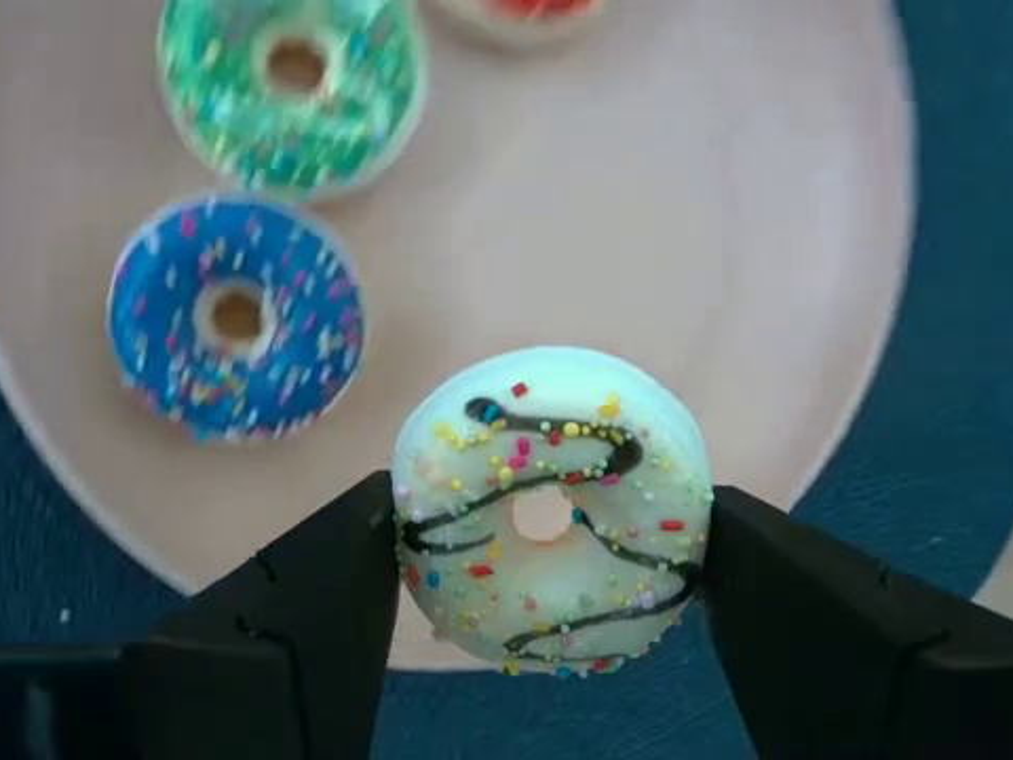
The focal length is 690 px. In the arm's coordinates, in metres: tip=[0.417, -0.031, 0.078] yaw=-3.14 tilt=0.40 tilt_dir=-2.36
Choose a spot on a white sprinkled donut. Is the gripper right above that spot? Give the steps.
White sprinkled donut: pixel (549, 419)
Spot straight below the gripper: (554, 506)
Offset right in the picture ≈ -0.010 m
Offset up in the picture ≈ 0.017 m
Picture right, in the arm's axes = (cos(yaw), sin(yaw)) = (cos(-3.14), sin(-3.14)) = (-1.000, -0.002)
Picture up, in the arm's axes = (-sin(yaw), cos(yaw)) = (0.002, -1.000)
Move = offset right * picture right + offset up * picture up = -0.010 * (-1.000, -0.002) + 0.017 * (0.002, -1.000) = (0.010, -0.017) m
Goal = tip + move = (0.417, -0.031) + (0.010, -0.017) = (0.427, -0.048) m
Distance to move = sqrt(0.010^2 + (-0.017)^2) = 0.01972 m
Lined up (within 0.02 m)? 0.01972 < 0.02, so yes
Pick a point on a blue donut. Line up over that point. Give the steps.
Blue donut: pixel (243, 372)
Spot straight below the gripper: (554, 506)
Offset right in the picture ≈ -0.049 m
Offset up in the picture ≈ 0.020 m
Picture right, in the arm's axes = (cos(yaw), sin(yaw)) = (cos(-3.14), sin(-3.14)) = (-1.000, -0.002)
Picture up, in the arm's axes = (-sin(yaw), cos(yaw)) = (0.002, -1.000)
Move = offset right * picture right + offset up * picture up = -0.049 * (-1.000, -0.002) + 0.020 * (0.002, -1.000) = (0.049, -0.020) m
Goal = tip + move = (0.417, -0.031) + (0.049, -0.020) = (0.466, -0.051) m
Distance to move = sqrt(0.049^2 + (-0.020)^2) = 0.053 m
Lined up before moving (within 0.02 m)? 0.053 >= 0.02, so no
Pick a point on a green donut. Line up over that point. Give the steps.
Green donut: pixel (300, 138)
Spot straight below the gripper: (554, 506)
Offset right in the picture ≈ -0.038 m
Offset up in the picture ≈ 0.063 m
Picture right, in the arm's axes = (cos(yaw), sin(yaw)) = (cos(-3.14), sin(-3.14)) = (-1.000, -0.002)
Picture up, in the arm's axes = (-sin(yaw), cos(yaw)) = (0.002, -1.000)
Move = offset right * picture right + offset up * picture up = -0.038 * (-1.000, -0.002) + 0.063 * (0.002, -1.000) = (0.038, -0.063) m
Goal = tip + move = (0.417, -0.031) + (0.038, -0.063) = (0.455, -0.094) m
Distance to move = sqrt(0.038^2 + (-0.063)^2) = 0.074 m
Lined up before moving (within 0.02 m)? 0.074 >= 0.02, so no
